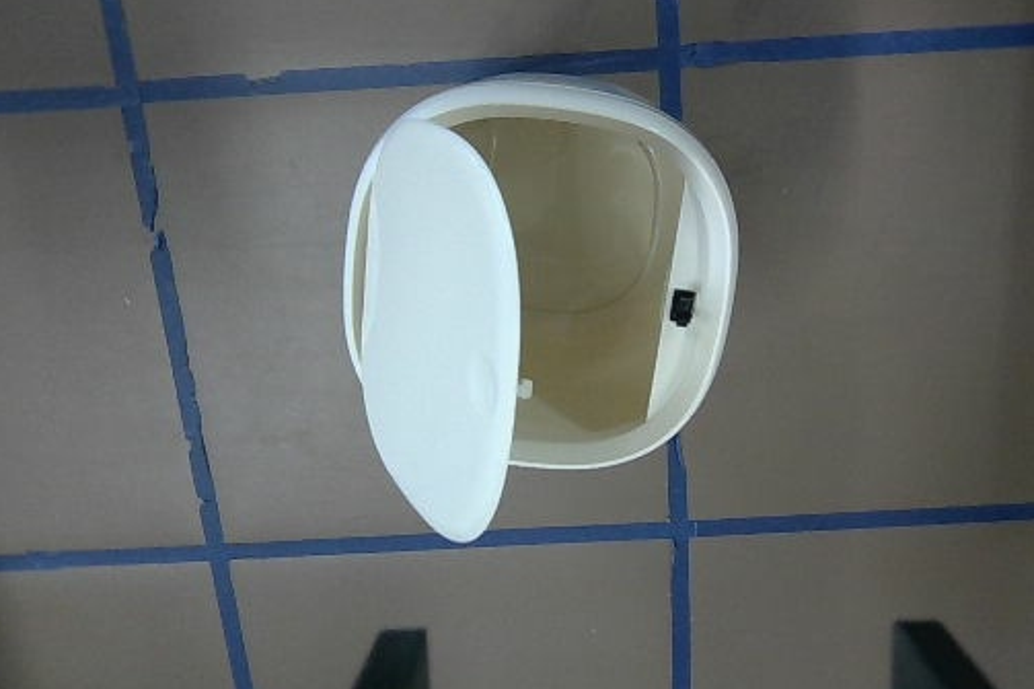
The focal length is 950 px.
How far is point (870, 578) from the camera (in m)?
0.51
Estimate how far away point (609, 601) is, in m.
0.52
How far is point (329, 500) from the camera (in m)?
0.50
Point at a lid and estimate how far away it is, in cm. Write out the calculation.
Location: (442, 317)
Opposite edges: (433, 526), (448, 130)
Apparent size = √((448 - 433)² + (526 - 130)²) = 396 px
Real size ≈ 11.1 cm
Depth = focal length × real size / apparent size = 950 × 11.1 / 396 = 26.6 cm
